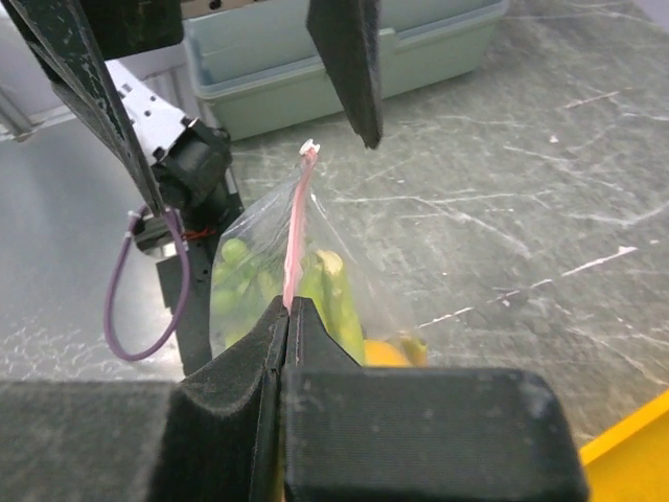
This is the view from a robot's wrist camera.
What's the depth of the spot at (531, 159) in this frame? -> The camera sees the spot at (531, 159) at a depth of 622mm.
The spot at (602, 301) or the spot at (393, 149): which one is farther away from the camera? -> Between the spot at (602, 301) and the spot at (393, 149), the more distant from the lens is the spot at (393, 149).
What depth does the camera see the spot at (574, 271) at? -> The estimated depth of the spot at (574, 271) from the camera is 545mm.
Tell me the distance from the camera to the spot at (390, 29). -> The z-distance from the camera to the spot at (390, 29) is 554mm.
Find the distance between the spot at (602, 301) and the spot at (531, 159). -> In the real scene, the spot at (602, 301) and the spot at (531, 159) are separated by 208mm, point to point.
